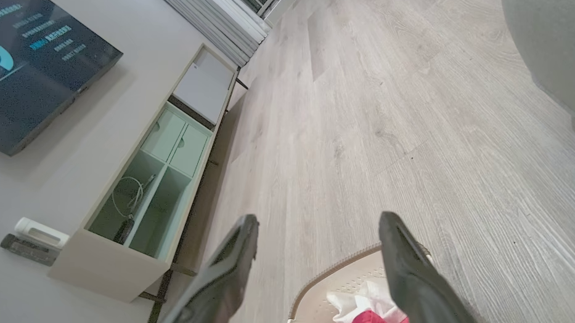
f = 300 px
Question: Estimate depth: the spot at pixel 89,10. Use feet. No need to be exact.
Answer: 8 feet

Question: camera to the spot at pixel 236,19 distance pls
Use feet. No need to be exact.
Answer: 12 feet

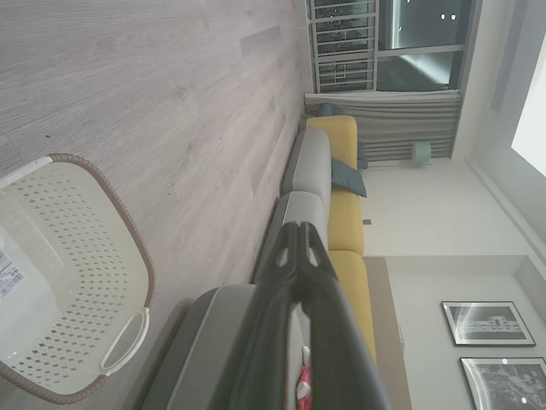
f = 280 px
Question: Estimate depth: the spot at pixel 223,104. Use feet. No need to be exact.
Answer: 4 feet

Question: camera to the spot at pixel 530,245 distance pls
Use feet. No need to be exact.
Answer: 8 feet

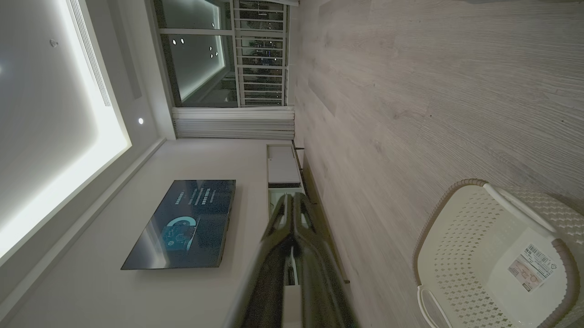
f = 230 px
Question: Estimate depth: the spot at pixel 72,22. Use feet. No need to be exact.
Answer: 9 feet

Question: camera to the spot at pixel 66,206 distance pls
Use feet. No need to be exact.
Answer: 7 feet

